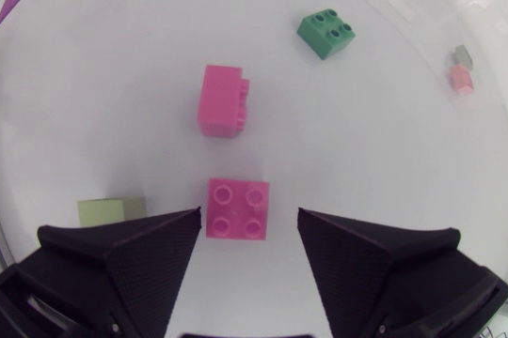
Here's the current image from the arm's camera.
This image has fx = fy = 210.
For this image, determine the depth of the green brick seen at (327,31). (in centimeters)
Approx. 12.6 centimeters.
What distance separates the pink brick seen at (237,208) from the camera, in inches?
Approx. 4.2 inches.
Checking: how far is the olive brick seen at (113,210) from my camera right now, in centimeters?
Approx. 8.7 centimeters.
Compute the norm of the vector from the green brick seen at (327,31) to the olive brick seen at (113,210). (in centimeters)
Approx. 17.3 centimeters.
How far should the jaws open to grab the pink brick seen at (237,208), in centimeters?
Approx. 3.1 centimeters.
